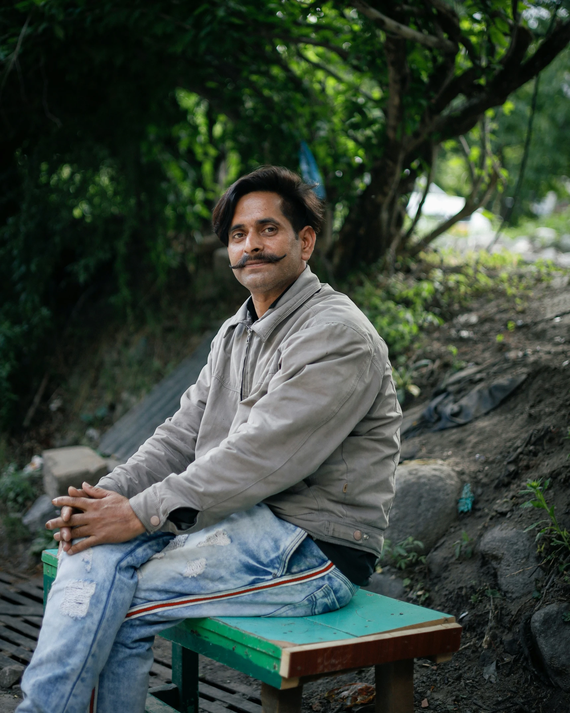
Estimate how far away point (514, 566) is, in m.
2.90
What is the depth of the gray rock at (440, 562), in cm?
325.3
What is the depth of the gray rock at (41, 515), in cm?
490.2
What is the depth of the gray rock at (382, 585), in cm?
334.0
